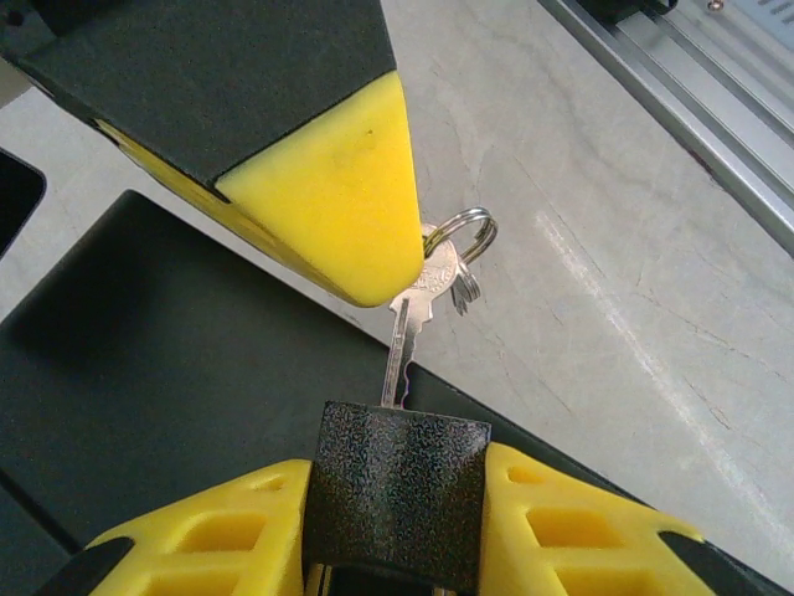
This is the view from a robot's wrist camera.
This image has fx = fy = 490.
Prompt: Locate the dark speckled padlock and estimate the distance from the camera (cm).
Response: column 397, row 497, 8.3cm

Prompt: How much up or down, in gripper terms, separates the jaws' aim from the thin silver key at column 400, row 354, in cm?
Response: 1.6cm up

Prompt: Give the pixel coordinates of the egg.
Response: There isn't an egg in this view.

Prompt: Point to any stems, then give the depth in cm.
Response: This photo doesn't show any stems.

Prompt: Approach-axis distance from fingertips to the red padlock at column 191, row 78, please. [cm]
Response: This image doesn't seem to have a red padlock in it.

